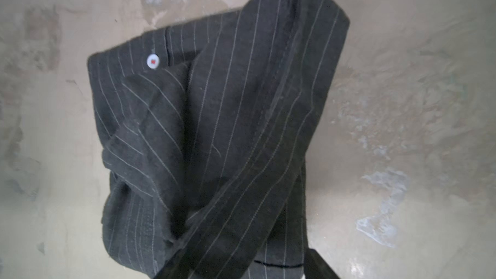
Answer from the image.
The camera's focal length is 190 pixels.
Operator: On which side of the fabric located at [206, 124] does the gripper appear in the picture, right or left? Answer in JSON.
Robot: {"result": "right"}
Operator: In the picture, do the jaws of the gripper sit to the left or to the right of the white button located at [153, 60]? Answer in JSON.
Robot: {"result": "right"}
Operator: Compared with the fabric located at [206, 124], is the white button located at [153, 60] down or up in the picture? Answer in JSON.
Robot: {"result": "up"}
